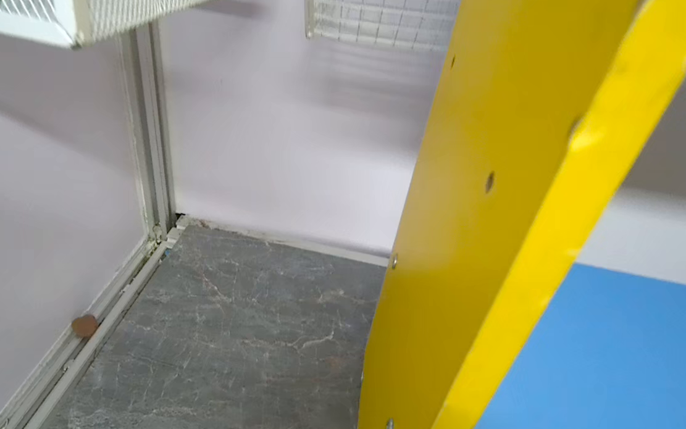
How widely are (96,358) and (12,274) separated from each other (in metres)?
0.103

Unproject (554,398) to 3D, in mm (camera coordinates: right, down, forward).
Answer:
(109, 92, 237)

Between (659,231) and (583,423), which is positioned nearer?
(583,423)

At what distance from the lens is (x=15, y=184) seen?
31.0 centimetres

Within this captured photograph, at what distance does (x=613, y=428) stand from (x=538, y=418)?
0.037 m

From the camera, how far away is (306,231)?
569 millimetres

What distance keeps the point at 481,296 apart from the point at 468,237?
0.096ft

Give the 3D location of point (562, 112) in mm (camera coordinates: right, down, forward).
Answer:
(45, -20, 99)

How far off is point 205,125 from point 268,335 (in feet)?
0.841

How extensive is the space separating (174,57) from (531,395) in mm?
455

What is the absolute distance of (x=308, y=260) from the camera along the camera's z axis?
0.517m

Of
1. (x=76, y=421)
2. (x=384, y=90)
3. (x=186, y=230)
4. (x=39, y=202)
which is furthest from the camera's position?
(x=186, y=230)

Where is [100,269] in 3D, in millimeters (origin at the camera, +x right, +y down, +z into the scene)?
(-285, 60, 445)

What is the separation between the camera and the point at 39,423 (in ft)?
0.977

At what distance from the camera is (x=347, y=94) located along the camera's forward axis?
0.474 metres

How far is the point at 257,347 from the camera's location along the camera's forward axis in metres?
0.400

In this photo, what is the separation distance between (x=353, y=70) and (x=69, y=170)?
0.307 meters

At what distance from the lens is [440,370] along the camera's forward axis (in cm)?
14.8

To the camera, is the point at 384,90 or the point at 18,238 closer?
the point at 18,238

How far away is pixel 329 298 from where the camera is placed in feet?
1.549

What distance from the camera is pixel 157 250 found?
493mm

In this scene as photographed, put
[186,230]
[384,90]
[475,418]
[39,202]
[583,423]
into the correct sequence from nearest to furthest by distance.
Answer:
[475,418] → [583,423] → [39,202] → [384,90] → [186,230]
